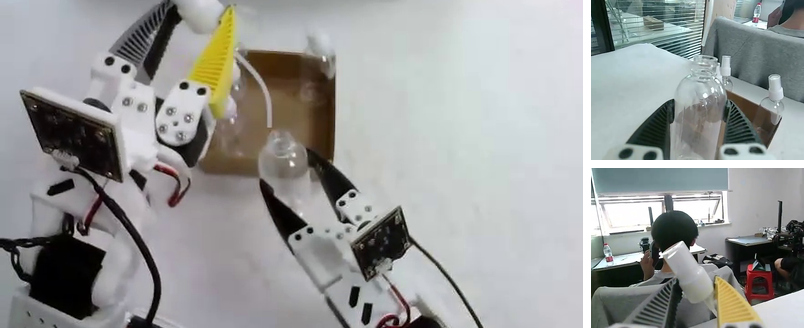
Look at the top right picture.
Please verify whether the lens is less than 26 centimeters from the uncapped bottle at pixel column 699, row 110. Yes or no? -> yes
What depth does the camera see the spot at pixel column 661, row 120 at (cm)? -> 10.4 centimeters
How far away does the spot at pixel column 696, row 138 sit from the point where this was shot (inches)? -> 5.6 inches
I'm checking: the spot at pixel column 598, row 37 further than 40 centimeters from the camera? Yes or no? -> yes
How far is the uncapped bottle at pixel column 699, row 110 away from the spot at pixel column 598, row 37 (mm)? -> 791 millimeters
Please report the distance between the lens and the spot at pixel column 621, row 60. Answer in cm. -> 61.8 centimeters
